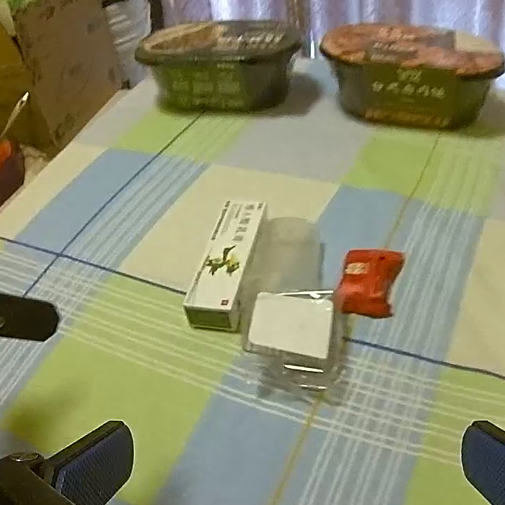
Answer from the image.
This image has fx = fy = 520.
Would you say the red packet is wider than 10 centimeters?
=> No
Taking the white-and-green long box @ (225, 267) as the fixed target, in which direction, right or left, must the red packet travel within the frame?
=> left
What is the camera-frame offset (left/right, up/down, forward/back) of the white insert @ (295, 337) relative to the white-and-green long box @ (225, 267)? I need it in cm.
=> right: 5.3, down: 5.0, back: 5.7
